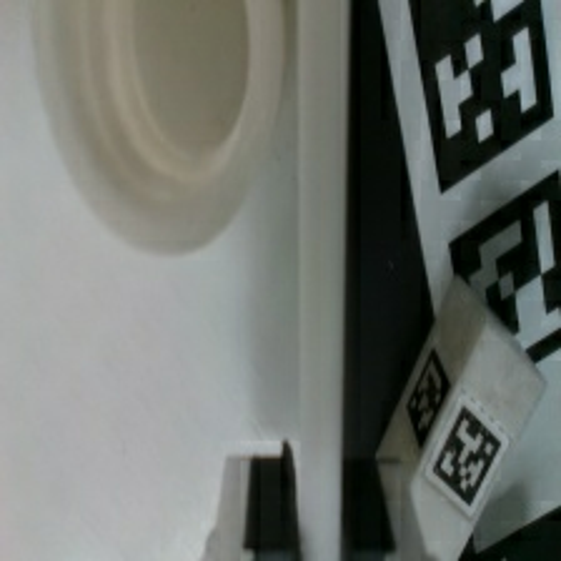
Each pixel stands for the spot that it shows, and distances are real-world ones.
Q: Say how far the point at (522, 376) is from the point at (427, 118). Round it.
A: I'd say 0.07 meters.
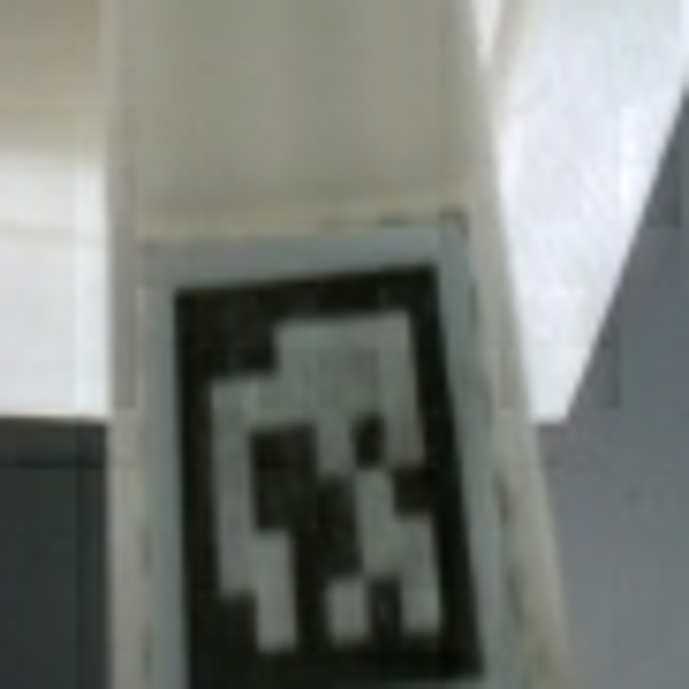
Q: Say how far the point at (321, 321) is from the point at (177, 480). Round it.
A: I'd say 0.01 meters.
